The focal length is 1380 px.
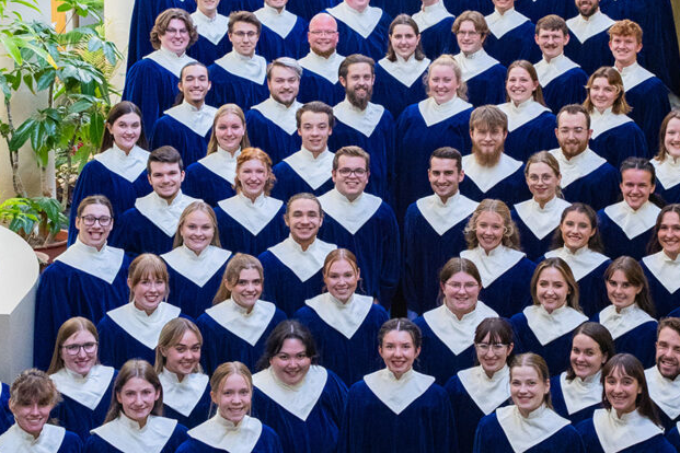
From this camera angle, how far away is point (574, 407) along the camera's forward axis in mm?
5756

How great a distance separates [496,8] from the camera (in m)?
8.95

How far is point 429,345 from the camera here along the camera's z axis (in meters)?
6.17

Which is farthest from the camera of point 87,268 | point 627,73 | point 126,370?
point 627,73

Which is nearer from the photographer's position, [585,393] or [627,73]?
[585,393]

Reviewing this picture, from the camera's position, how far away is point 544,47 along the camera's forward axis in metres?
8.17

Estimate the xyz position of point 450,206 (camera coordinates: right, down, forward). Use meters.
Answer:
(0.57, -0.10, 7.07)

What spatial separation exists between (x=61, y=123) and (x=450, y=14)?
2.71m

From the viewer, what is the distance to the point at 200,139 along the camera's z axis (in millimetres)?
8016

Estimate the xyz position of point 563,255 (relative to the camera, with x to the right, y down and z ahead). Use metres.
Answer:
(1.07, 0.14, 6.56)

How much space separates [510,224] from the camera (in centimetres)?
654

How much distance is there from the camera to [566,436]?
5.44 metres

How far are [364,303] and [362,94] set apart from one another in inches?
73.6

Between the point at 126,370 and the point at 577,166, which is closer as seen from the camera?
the point at 126,370

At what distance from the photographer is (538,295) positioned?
612 cm

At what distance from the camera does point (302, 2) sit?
378 inches

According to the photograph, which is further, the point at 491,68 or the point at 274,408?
the point at 491,68

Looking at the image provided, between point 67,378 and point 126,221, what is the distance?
1.41 m

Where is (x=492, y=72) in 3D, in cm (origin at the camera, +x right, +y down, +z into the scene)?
(92, -93, 828)

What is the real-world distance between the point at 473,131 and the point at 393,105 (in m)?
1.19

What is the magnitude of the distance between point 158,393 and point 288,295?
54.1 inches

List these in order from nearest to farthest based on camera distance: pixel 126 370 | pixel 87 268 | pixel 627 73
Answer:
pixel 126 370 < pixel 87 268 < pixel 627 73

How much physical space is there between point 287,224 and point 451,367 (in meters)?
1.27
